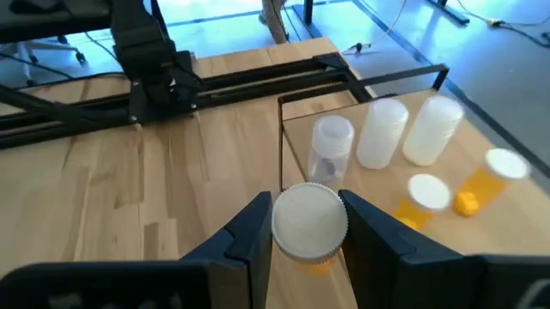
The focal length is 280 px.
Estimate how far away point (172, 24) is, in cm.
252.0
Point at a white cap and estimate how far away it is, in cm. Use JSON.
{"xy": [310, 217], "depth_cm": 9.1}
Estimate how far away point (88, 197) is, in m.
0.414
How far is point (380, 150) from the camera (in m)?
0.243
